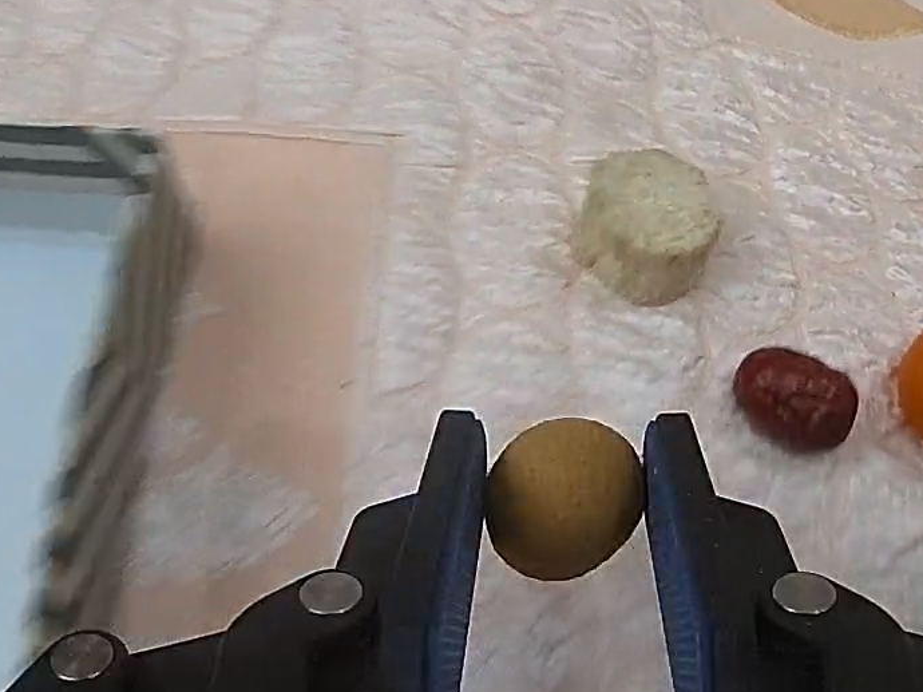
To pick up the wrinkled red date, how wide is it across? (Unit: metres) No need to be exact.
0.02 metres
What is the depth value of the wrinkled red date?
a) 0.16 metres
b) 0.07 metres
a) 0.16 metres
